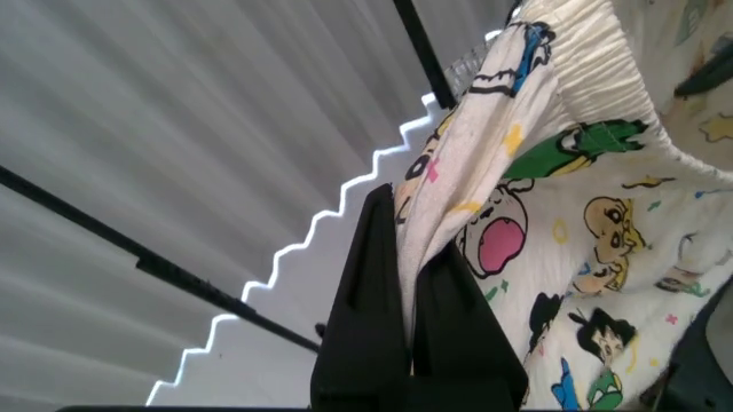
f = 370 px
The depth of the point at column 63, row 84 is ninety-six centimetres.
The image puts the point at column 107, row 74 at a depth of one hundred centimetres.
Taking depth into account, the point at column 321, row 137 and the point at column 107, row 74 are seventy centimetres apart.
